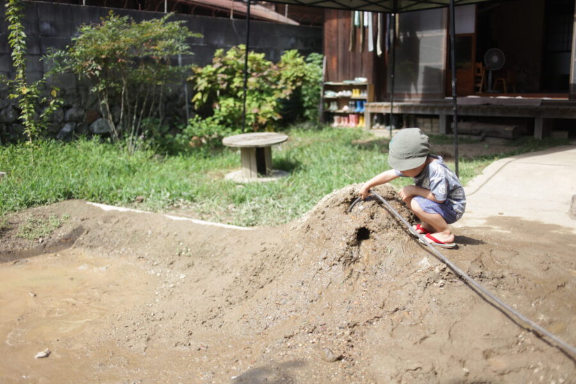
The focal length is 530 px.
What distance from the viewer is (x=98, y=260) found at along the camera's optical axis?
543 centimetres

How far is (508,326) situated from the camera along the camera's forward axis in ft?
10.2

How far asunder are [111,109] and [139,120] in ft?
2.17

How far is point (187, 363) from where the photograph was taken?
340 cm

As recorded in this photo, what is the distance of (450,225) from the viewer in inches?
199

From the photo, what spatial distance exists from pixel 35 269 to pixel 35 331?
141 cm

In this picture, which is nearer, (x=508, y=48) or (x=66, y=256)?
(x=66, y=256)

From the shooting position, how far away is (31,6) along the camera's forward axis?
27.3ft

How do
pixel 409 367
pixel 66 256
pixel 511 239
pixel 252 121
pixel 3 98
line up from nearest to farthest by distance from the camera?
pixel 409 367
pixel 511 239
pixel 66 256
pixel 3 98
pixel 252 121

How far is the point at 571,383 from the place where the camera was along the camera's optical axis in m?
2.79

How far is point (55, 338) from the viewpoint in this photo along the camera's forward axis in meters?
3.91

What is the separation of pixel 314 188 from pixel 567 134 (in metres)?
5.43

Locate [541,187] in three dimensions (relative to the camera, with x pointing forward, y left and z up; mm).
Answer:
(6465, -3112, 51)

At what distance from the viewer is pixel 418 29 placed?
37.8 feet

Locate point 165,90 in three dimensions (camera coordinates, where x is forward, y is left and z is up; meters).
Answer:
(10.13, 2.36, 1.95)

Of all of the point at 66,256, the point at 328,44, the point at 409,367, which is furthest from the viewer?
the point at 328,44

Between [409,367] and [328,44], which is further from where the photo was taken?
[328,44]

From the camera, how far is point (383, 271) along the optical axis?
11.9 ft

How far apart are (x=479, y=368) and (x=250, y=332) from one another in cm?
149

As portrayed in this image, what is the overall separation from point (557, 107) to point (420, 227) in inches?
257

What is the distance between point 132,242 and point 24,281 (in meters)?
1.07

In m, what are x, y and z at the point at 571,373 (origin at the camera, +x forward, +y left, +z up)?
(2.83, -1.52, -0.98)

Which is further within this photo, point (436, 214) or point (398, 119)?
point (398, 119)
